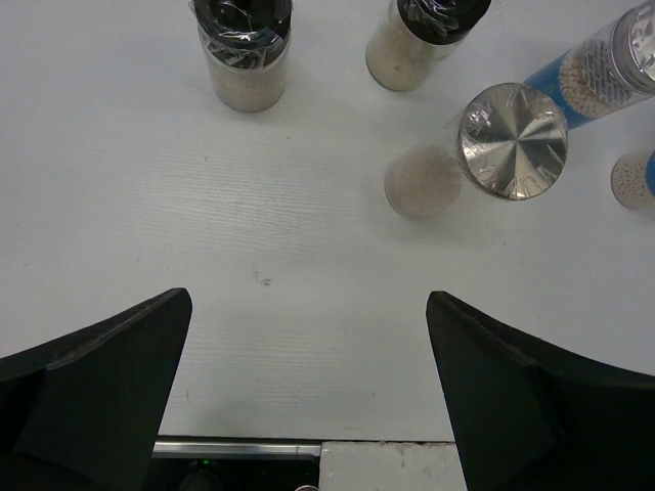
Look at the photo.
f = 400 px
- The jar at (606, 74) — how far ahead of the fingertips along the approach axis (mm)?
= 179
- What's the remaining forward stroke to the silver lid at (513, 140) (mm)?
= 108
- How far left or right should I steer the arm to line up with the silver lid at (513, 140) (mm)?
= 111 to the right
